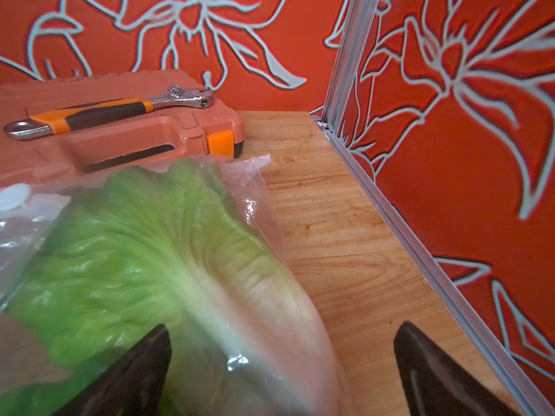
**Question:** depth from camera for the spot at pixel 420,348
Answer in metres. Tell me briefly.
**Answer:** 0.080 m or so.

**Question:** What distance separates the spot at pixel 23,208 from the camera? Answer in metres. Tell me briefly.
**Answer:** 0.117 m, roughly.

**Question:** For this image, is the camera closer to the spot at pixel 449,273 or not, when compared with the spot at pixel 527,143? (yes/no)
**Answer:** no

